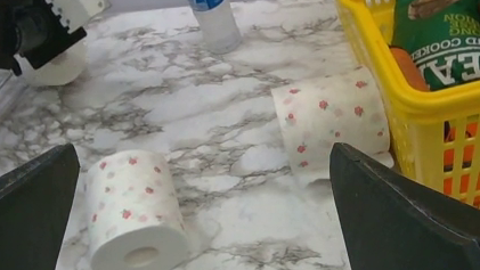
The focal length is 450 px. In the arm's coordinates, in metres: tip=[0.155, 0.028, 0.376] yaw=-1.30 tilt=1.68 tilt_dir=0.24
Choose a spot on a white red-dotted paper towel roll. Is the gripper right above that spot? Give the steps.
White red-dotted paper towel roll: pixel (138, 239)
Spot straight below the gripper: below the image
Error right in the image ≈ -0.166 m
Error up in the image ≈ 0.146 m
Image right, in the arm's axes = (cos(yaw), sin(yaw)) = (cos(-1.30), sin(-1.30)) = (0.267, -0.964)
Image up, in the arm's axes = (-sin(yaw), cos(yaw)) = (0.964, 0.267)
Move = error right × image right + error up × image up = -0.166 × (0.267, -0.964) + 0.146 × (0.964, 0.267) = (0.096, 0.199) m
New position = tip + move = (0.155, 0.028) + (0.096, 0.199) = (0.251, 0.227) m
Length of the move = √(0.096² + 0.199²) = 0.221 m
Lined up (within 0.02 m)? 0.221 ≥ 0.02, so no
